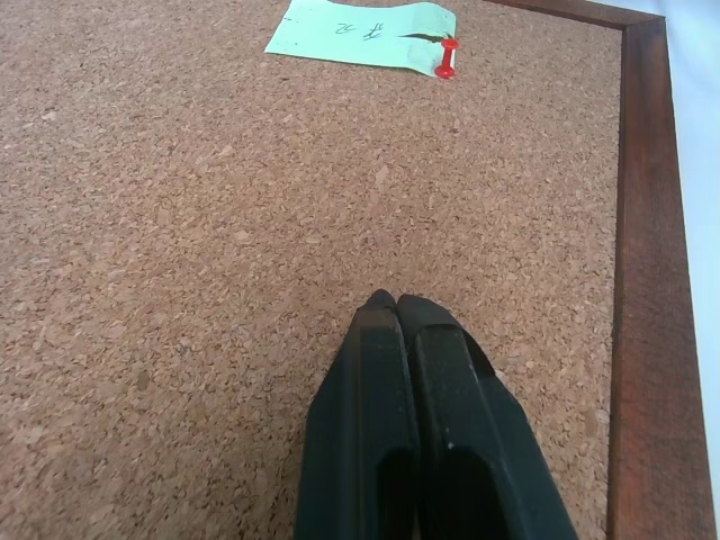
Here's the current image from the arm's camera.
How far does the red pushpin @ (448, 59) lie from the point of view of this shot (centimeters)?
The camera is 17.7 cm from the red pushpin @ (448, 59).

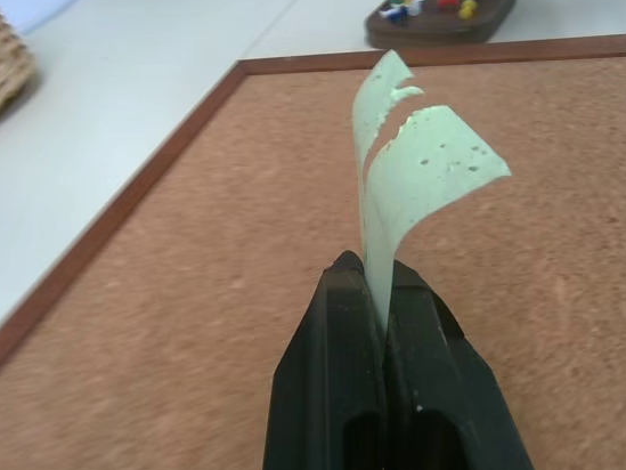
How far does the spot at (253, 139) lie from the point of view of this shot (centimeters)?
The camera is 24.1 cm from the spot at (253, 139).

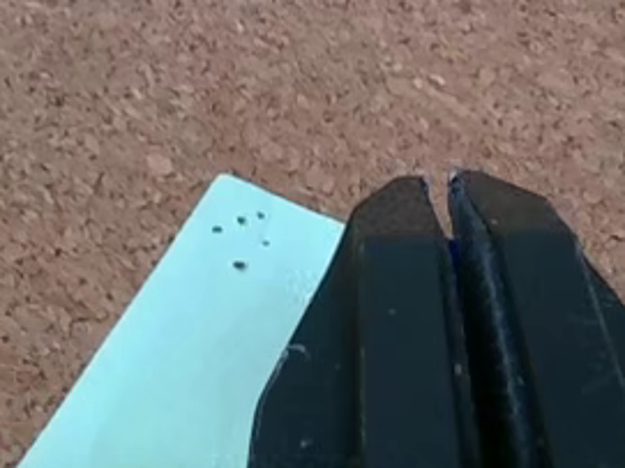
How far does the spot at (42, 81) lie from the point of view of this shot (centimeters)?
The camera is 12.8 cm from the spot at (42, 81).

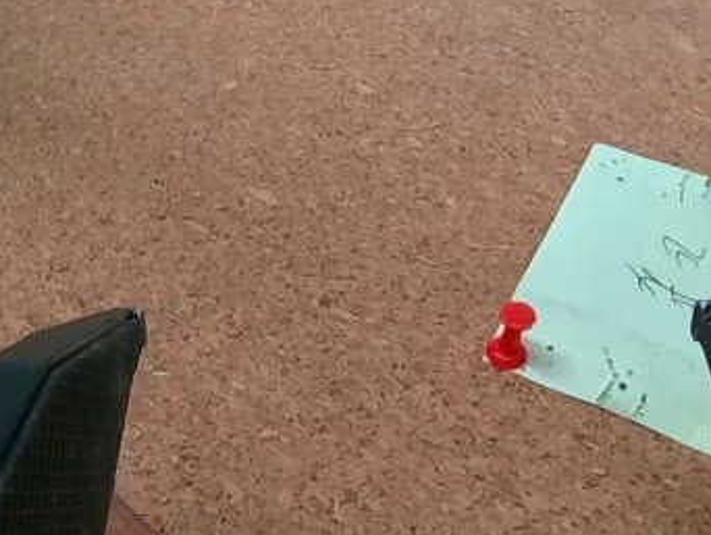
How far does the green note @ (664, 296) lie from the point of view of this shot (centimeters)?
The camera is 16.7 cm from the green note @ (664, 296).

